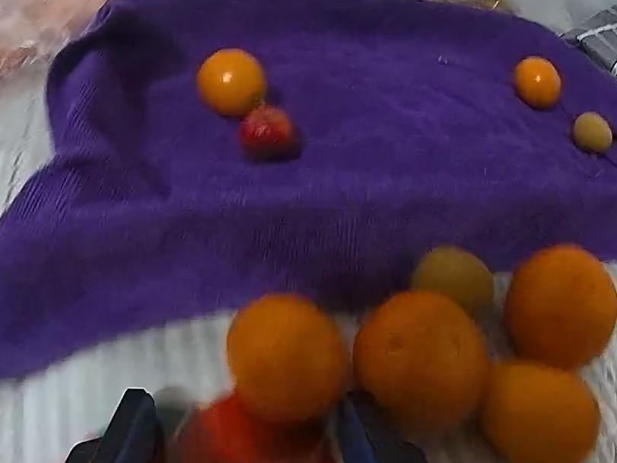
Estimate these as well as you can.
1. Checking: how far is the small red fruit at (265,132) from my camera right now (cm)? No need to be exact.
approximately 18 centimetres
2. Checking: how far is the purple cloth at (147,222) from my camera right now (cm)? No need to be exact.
approximately 13 centimetres
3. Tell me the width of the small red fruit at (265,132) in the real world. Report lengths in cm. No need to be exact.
approximately 2 centimetres
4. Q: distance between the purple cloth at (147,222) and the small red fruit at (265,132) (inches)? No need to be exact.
approximately 3 inches
